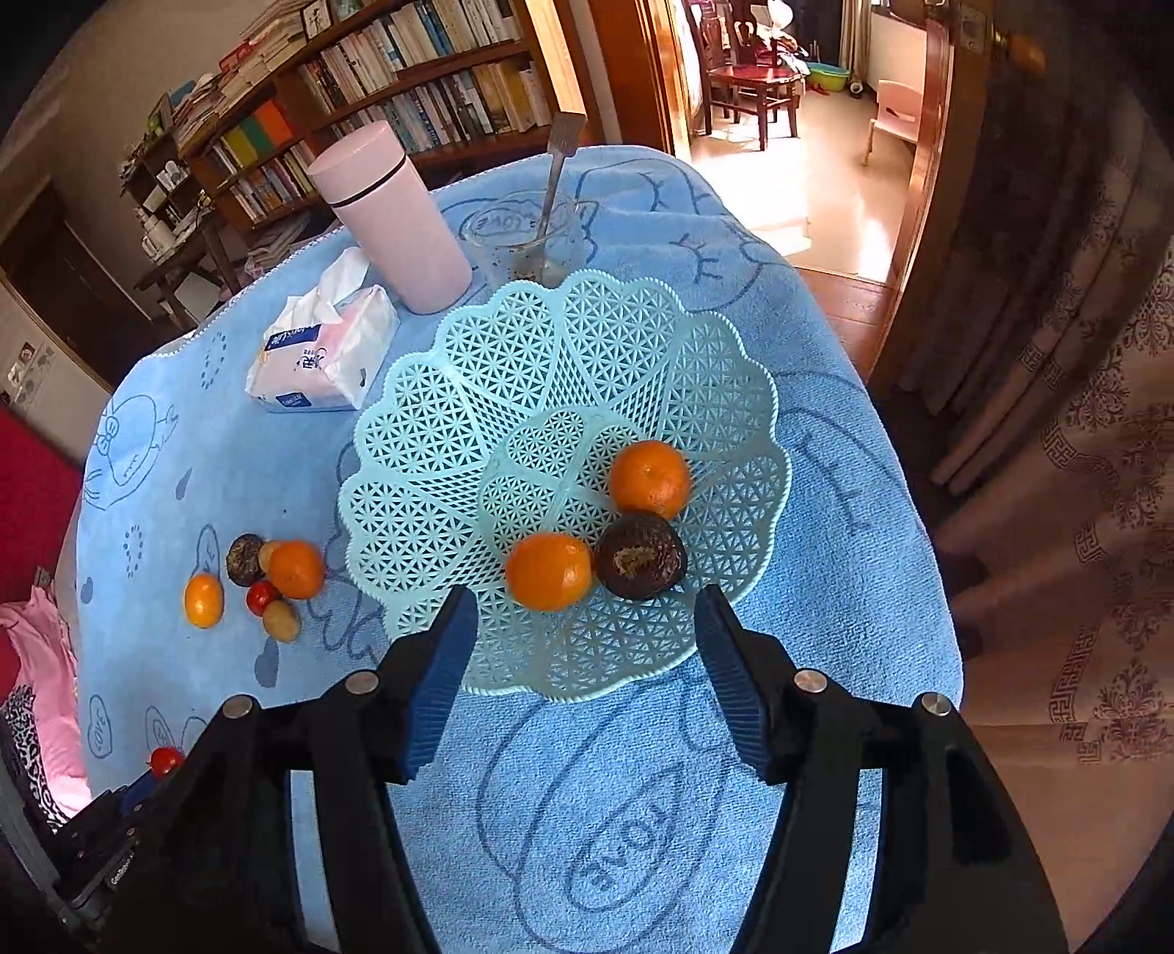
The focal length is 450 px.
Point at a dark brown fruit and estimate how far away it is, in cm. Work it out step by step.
Position in the image: (642, 558)
Opposite edges: (601, 581), (675, 532)
Span in pixels = √((675 − 601)² + (581 − 532)²) = 89 px
Real span ≈ 4.0 cm
Depth = focal length × real span / span in pixels = 450 × 4.0 / 89 = 20.2 cm
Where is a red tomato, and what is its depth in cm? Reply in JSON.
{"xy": [263, 594], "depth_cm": 24.1}
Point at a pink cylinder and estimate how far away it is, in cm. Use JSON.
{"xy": [368, 180], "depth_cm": 21.5}
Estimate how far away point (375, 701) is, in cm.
7.1
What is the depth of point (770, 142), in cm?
174.4
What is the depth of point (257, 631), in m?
0.25
